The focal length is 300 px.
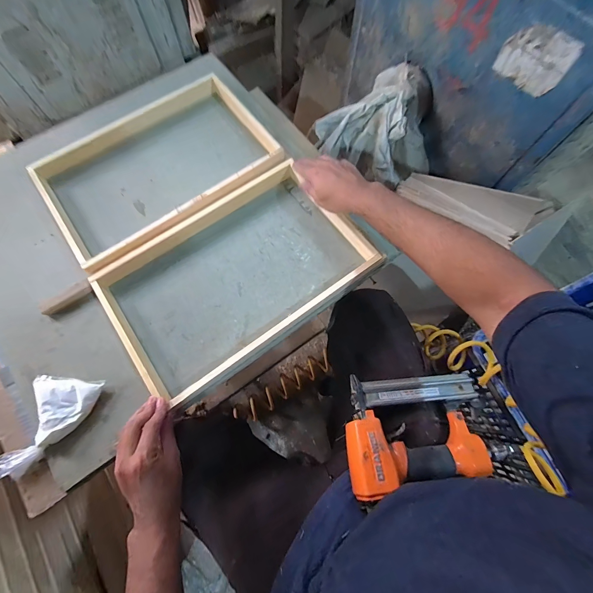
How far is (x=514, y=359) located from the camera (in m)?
0.276

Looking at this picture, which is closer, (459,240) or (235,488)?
(459,240)

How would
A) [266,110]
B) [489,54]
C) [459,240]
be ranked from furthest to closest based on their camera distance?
[266,110], [489,54], [459,240]

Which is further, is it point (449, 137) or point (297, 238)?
point (449, 137)

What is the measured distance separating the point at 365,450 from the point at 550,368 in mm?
243

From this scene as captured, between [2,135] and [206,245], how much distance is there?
1.083 m

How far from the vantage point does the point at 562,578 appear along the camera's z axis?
0.625 ft

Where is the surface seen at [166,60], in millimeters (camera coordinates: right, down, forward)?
(-493, -898, 1130)

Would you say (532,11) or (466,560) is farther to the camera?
(532,11)

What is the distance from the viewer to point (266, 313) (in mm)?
471

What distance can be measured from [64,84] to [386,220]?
4.005ft

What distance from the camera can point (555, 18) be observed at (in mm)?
397

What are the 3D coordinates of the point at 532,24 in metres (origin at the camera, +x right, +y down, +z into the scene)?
(0.333, -0.385, 0.420)

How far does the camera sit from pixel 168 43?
3.591 ft

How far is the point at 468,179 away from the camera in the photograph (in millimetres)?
640

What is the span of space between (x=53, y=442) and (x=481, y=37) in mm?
885

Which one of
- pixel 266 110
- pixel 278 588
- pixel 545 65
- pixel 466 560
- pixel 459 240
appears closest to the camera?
pixel 466 560

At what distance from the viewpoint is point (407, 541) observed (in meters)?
0.313

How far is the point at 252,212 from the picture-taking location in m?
0.525

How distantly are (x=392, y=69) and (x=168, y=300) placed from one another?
0.638 meters

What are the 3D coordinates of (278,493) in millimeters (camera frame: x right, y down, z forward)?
(-30, 329, 496)

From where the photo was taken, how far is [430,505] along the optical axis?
0.344m

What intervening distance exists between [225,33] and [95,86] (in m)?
0.510
